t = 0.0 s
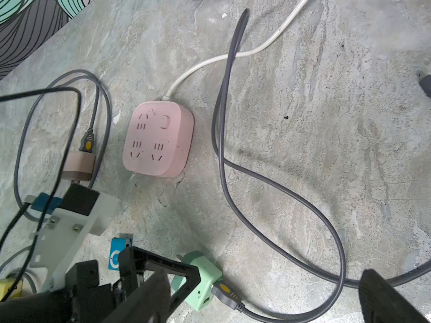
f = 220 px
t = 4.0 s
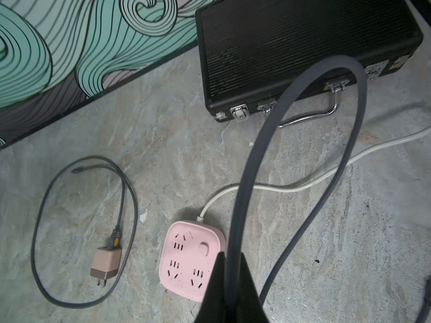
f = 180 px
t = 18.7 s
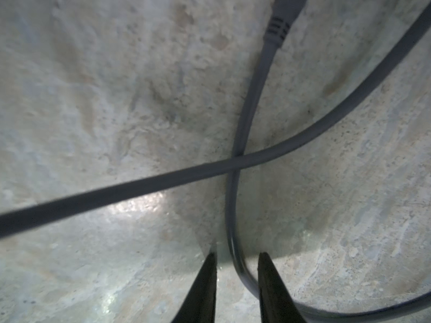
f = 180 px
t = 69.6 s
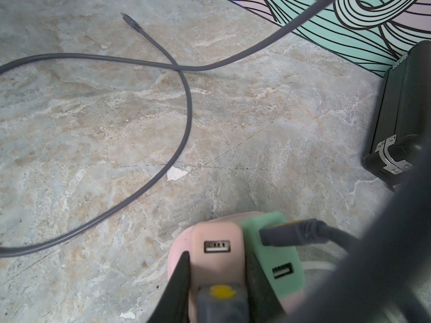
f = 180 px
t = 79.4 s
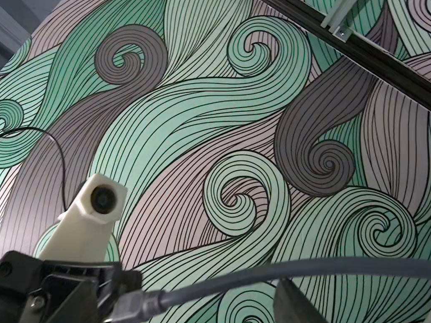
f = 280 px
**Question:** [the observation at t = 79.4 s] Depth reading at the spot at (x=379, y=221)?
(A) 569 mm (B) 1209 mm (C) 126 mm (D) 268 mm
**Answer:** A

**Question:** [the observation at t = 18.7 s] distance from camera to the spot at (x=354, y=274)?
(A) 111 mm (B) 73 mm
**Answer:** A

